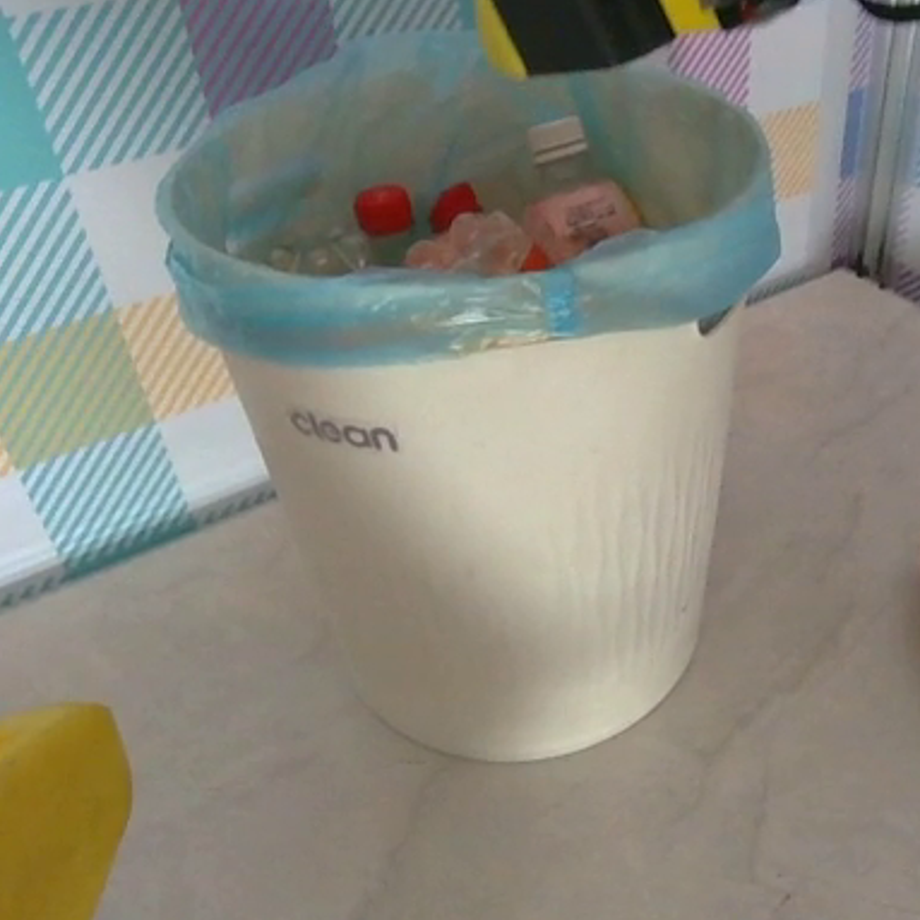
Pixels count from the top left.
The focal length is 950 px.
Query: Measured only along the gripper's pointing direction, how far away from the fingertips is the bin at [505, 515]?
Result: I'd say 26.6 centimeters.
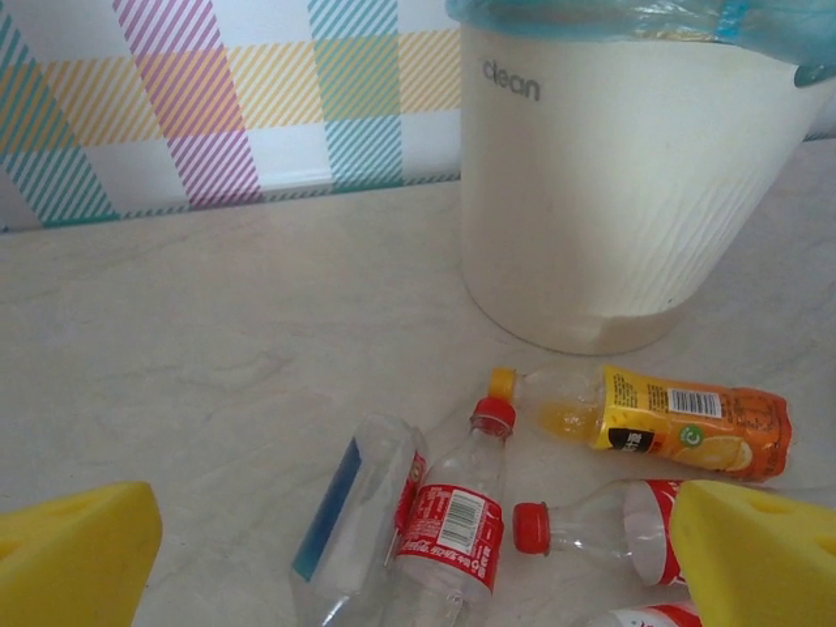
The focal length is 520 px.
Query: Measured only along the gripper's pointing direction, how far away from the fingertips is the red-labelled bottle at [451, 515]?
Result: I'd say 14.9 centimeters.
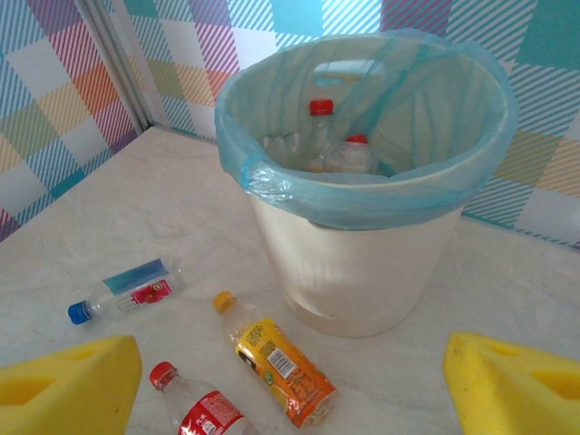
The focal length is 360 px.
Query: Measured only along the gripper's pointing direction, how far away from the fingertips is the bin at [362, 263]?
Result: I'd say 20.9 centimeters.
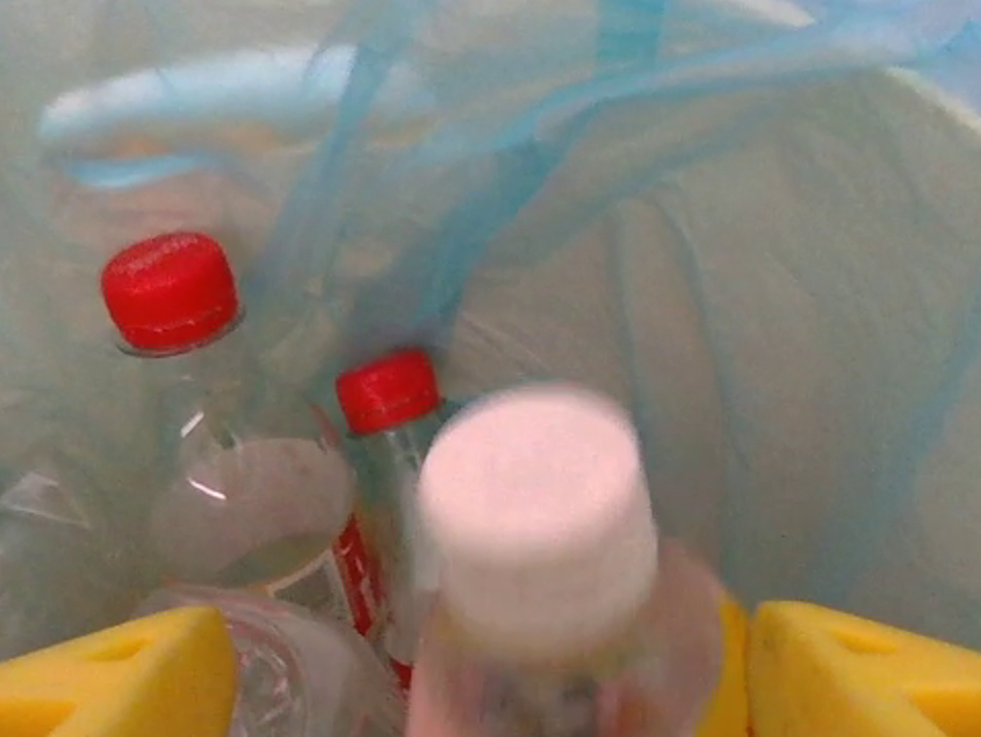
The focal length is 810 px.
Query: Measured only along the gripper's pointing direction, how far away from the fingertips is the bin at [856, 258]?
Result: I'd say 4.7 centimeters.
